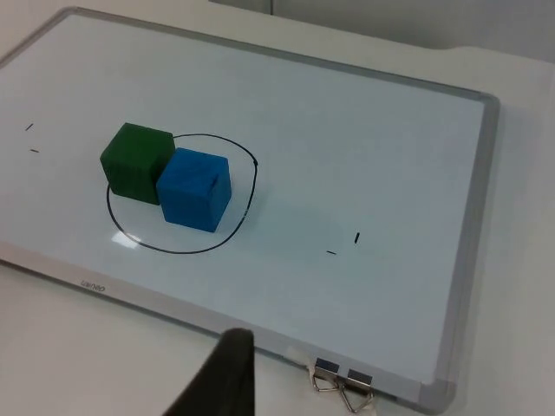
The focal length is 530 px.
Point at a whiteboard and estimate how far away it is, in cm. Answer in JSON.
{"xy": [348, 155], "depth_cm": 55.2}
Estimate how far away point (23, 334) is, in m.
0.418
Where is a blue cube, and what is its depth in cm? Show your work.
Pixel: (193, 185)
Edge pixels: (185, 226), (202, 152)
Apparent size = √((202 − 185)² + (226 − 152)²) = 76 px
Actual size ≈ 6.9 cm
Depth = focal length × actual size ÷ apparent size = 530 × 6.9 ÷ 76 = 48.1 cm
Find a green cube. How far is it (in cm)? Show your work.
Pixel: (135, 158)
Edge pixels: (126, 196), (144, 127)
Apparent size = √((144 − 126)² + (196 − 127)²) = 71 px
Actual size ≈ 6.7 cm
Depth = focal length × actual size ÷ apparent size = 530 × 6.7 ÷ 71 = 50.0 cm
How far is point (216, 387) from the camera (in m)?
0.087
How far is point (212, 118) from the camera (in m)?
0.589
